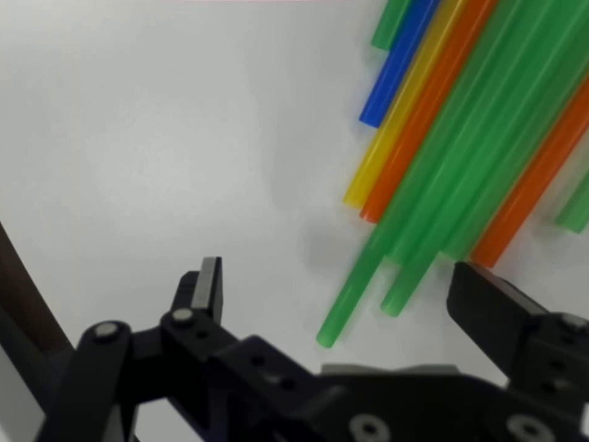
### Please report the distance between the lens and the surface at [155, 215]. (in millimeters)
198 millimeters.

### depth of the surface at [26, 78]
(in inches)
8.1 inches.

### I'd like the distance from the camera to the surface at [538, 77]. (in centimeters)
13.9 centimeters.

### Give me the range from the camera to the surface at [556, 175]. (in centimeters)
14.6 centimeters.

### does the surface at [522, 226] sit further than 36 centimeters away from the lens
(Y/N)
N.

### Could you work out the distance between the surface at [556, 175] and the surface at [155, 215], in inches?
6.3 inches.

